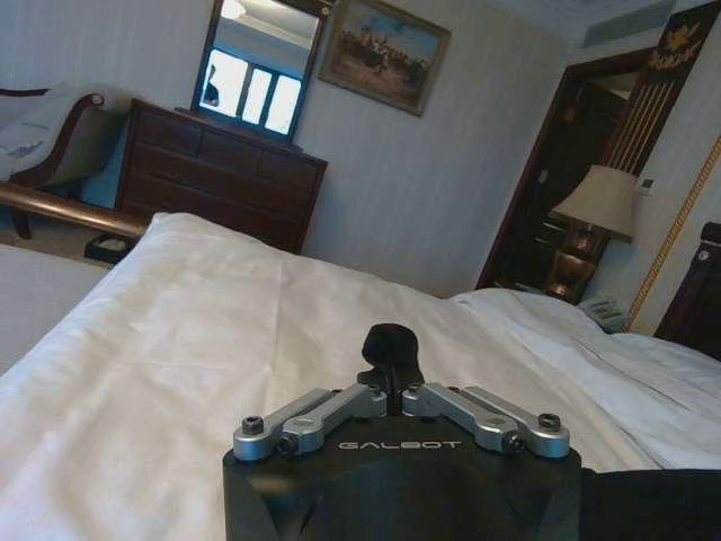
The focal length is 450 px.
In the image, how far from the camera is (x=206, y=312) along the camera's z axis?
2.570ft

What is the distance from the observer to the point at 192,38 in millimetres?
2813

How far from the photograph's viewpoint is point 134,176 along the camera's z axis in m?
2.575

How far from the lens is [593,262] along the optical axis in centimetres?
237.2

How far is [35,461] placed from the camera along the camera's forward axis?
1.288 feet

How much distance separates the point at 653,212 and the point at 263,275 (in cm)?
212.0

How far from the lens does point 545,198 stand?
3.408 meters

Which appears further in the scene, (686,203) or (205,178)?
(205,178)

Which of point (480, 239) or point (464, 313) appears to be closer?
point (464, 313)

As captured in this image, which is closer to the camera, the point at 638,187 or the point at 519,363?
the point at 519,363

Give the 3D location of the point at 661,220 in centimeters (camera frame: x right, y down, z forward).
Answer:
(148.3, -27.9, 219.8)

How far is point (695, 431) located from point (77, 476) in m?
1.012

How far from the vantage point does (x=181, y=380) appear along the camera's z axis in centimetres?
57.9

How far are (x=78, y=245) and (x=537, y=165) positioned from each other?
318.0 cm

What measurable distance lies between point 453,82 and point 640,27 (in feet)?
3.824

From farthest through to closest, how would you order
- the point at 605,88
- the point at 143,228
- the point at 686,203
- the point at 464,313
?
the point at 605,88 > the point at 686,203 > the point at 464,313 > the point at 143,228

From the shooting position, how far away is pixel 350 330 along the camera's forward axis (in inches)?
36.12

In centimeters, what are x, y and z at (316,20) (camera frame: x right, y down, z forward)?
(-31.2, -168.1, 290.9)

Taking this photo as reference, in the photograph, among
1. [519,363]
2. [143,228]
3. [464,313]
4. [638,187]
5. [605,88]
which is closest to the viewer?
[519,363]

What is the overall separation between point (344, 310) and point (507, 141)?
290.1 cm

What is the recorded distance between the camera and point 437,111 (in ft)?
10.707

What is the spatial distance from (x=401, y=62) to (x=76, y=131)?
2078 mm

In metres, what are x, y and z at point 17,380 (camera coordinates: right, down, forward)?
(-0.389, 0.117, 0.495)
